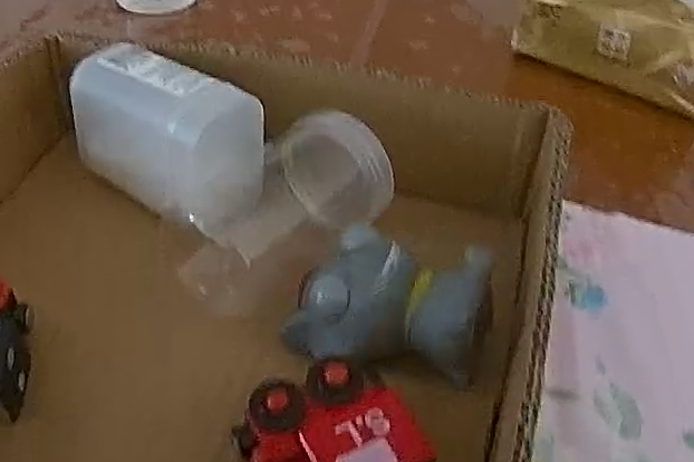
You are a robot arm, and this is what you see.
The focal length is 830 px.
Which side of the image would the white container at pixel 182,140 move toward on its way to the grey toy, the left or the right?
Answer:
right
i need to know: does the tissue box at pixel 591,19 go farther from the camera or closer to the camera when it's moved to the red toy train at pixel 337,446?
Answer:
closer
Would a person carrying the white container at pixel 182,140 over to the tissue box at pixel 591,19 have to move it toward the right or the left side of the photo?
Answer:
right
Which way, left or right, should the white container at pixel 182,140 be dragged across the image to reach the red toy train?
Answer:
right
From the grey toy, which vertical direction in the image leads to the white container at pixel 182,140? Say up or down.
Answer:
up
The tissue box at pixel 591,19 is fixed in place. Closer to the camera or farther from it: which way does the grey toy have to go to reach it?
Answer:
farther
vertically in the picture, does the red toy train go down or up to reach the white container at pixel 182,140?
Answer:
up
